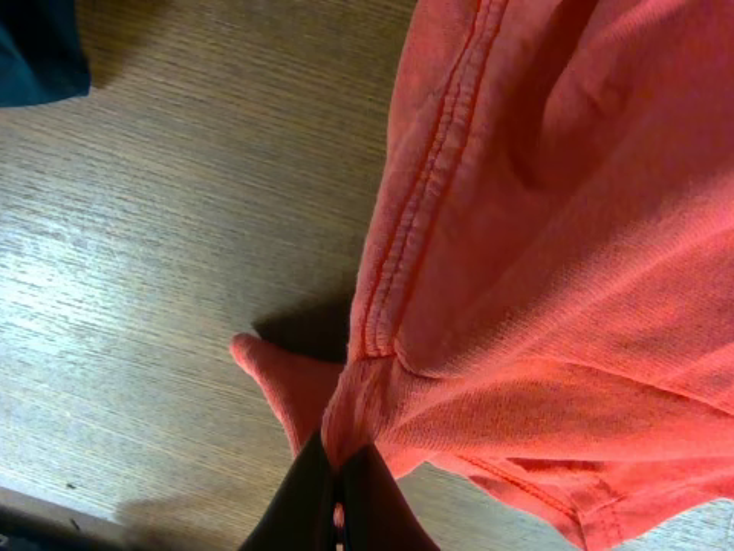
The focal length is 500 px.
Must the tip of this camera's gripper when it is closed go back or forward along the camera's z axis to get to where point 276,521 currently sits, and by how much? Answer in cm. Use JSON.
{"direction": "back", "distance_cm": 3.4}

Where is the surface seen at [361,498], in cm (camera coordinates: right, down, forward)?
(-0.1, 3.0, 6.6)

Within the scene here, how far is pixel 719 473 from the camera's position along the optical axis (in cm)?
19.0

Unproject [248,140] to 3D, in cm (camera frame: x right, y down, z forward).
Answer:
(-4.1, -4.7, 17.0)

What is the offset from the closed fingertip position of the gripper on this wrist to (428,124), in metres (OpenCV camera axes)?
(0.022, -0.074, 0.038)

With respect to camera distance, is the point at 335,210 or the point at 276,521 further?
the point at 335,210

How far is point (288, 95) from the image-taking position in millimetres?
163

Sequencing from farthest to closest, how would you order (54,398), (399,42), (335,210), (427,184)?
(54,398), (335,210), (399,42), (427,184)

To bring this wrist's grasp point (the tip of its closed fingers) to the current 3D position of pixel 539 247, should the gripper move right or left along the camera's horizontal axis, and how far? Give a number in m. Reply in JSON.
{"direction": "right", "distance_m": 0.052}

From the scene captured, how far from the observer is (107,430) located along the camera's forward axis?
0.750 feet

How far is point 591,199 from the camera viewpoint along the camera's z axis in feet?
0.45

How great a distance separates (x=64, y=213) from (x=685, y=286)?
0.716 ft

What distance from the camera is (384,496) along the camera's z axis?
0.07 metres

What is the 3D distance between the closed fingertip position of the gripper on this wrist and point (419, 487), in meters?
0.14

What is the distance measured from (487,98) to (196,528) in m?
0.24

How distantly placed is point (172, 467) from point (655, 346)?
21.1 cm

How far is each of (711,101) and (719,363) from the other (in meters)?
0.08

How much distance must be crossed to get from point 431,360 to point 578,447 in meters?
0.08

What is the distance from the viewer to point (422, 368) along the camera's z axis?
0.416 ft

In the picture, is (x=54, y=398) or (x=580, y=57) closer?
(x=580, y=57)

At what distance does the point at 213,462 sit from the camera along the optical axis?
0.23 meters

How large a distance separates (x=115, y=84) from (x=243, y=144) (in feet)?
0.16

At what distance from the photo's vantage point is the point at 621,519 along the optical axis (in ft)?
0.67

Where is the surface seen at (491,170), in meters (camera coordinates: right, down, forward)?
(0.034, -0.029, 0.140)

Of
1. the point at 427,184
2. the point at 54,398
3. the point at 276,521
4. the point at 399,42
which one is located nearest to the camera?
the point at 276,521

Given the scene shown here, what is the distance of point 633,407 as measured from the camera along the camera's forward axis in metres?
0.17
